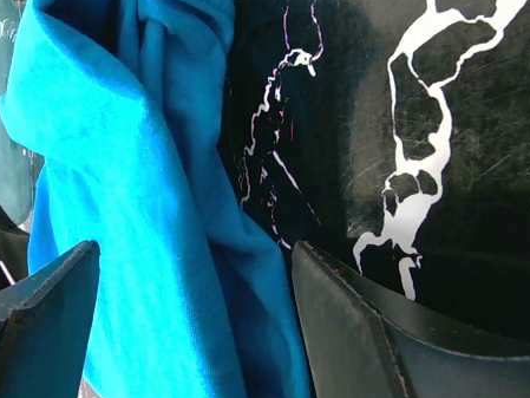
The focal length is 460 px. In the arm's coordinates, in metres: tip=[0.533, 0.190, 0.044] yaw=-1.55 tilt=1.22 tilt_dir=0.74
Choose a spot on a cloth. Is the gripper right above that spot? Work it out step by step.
Cloth: at (197, 359)
Spot straight below the gripper: (195, 250)
Offset right in the picture: about 0.006 m
Offset up in the picture: about -0.033 m
Picture right, in the arm's axes = (cos(yaw), sin(yaw)) = (cos(-1.55), sin(-1.55)) = (0.021, -1.000)
Picture up, in the arm's axes = (-sin(yaw), cos(yaw)) = (1.000, 0.021)
Move = offset right * picture right + offset up * picture up = 0.006 * (0.021, -1.000) + (-0.033) * (1.000, 0.021) = (-0.033, -0.007) m
Goal = tip + move = (0.533, 0.190) + (-0.033, -0.007) = (0.500, 0.183) m
Length of the move = sqrt((-0.033)^2 + (-0.007)^2) = 0.034 m
Lined up (within 0.02 m)? 0.034 >= 0.02, so no
